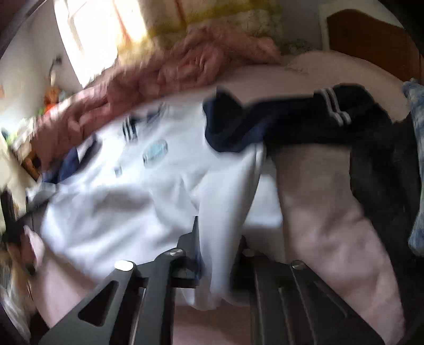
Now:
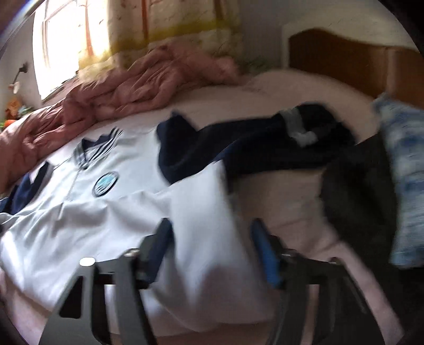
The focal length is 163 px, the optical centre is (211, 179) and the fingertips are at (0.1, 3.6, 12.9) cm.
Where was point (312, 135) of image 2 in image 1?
[346, 116]
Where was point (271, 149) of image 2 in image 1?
[307, 126]
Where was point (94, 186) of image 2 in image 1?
[143, 155]
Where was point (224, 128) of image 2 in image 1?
[265, 106]
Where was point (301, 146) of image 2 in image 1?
[336, 125]
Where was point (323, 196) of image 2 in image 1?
[351, 174]
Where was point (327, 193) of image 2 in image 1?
[354, 172]
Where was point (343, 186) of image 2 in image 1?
[370, 165]
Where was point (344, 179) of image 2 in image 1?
[371, 158]
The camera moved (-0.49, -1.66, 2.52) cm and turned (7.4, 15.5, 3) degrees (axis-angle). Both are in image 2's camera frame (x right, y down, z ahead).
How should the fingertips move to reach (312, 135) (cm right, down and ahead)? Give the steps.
Match in image 1: (346, 116)
Lens distortion: too large to triangulate
Depth by eye ≈ 26.1 cm
Right of the camera ≈ 19.2 cm
Down from the camera ≈ -8.3 cm
From the fingertips = (right, down, depth) − fingertips = (19.2, -8.3, 26.1) − (0.1, 3.6, 12.9) = (19.1, -11.9, 13.2) cm
Between the fingers? no
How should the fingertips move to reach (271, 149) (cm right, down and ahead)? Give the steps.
Match in image 1: (307, 126)
Lens distortion: too large to triangulate
Depth by eye ≈ 25.1 cm
Right of the camera ≈ 9.7 cm
Down from the camera ≈ -4.8 cm
From the fingertips = (right, down, depth) − fingertips = (9.7, -4.8, 25.1) − (0.1, 3.6, 12.9) = (9.6, -8.4, 12.2) cm
Between the fingers? no
